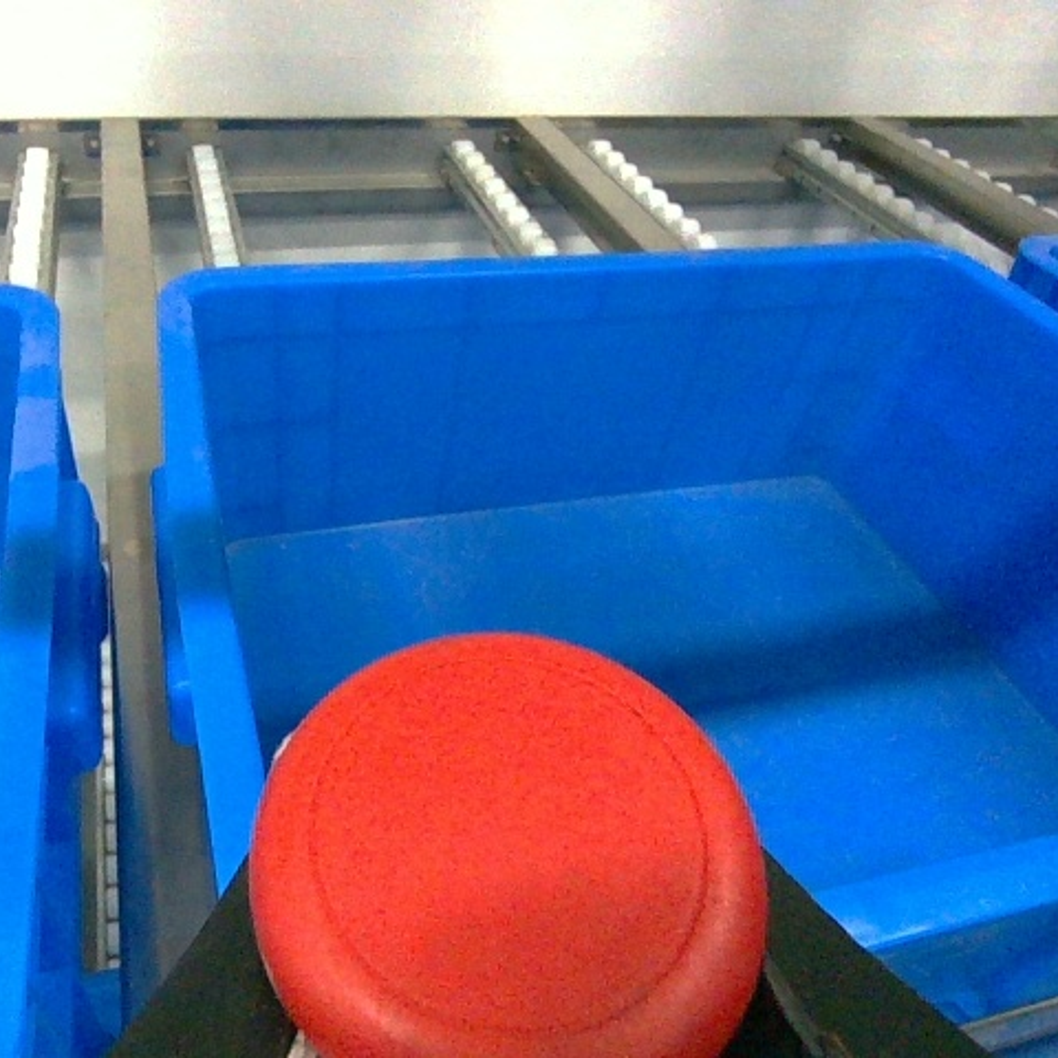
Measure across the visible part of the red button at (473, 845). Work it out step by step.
Actual size ~ 3.8 cm
Endpoints: (252, 845), (761, 845)
Size in pixels = 761 - 252 = 509 px
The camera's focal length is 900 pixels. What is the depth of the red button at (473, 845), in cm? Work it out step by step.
Distance = focal length * actual size / size in pixels = 900 * 3.8 / 509 = 6.7 cm
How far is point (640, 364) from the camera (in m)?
0.477
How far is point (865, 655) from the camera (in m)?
0.485
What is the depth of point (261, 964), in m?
0.064
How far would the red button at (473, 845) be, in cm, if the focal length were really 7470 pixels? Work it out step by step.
Distance = focal length * actual size / size in pixels = 7470 * 3.8 / 509 = 55.8 cm
